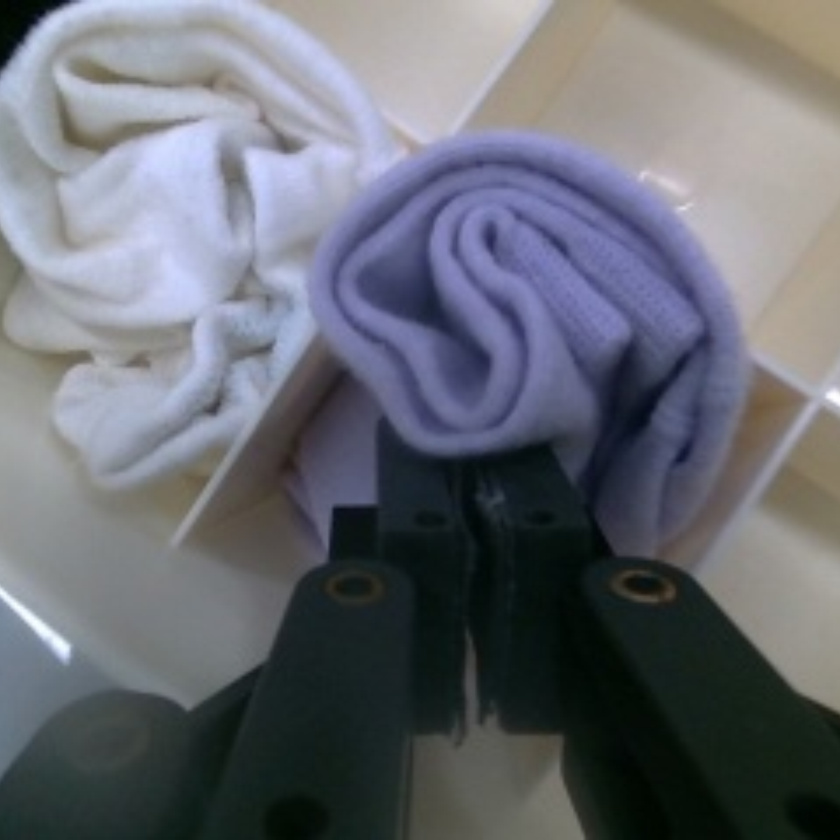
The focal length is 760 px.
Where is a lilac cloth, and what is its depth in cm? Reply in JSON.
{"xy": [526, 313], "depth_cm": 7.7}
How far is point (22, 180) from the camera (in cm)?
10.3
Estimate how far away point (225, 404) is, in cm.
10.6
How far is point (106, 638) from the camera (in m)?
0.08
